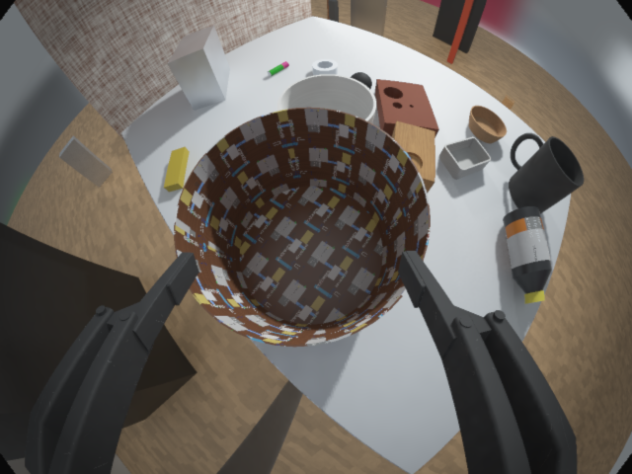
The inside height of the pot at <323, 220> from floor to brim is 127mm.
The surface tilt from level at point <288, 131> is 89 degrees.
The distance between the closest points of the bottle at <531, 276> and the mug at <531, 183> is 21mm.
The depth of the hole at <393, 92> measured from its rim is 23mm.
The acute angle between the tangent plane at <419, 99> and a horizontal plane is 0 degrees.
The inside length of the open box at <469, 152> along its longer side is 71mm.
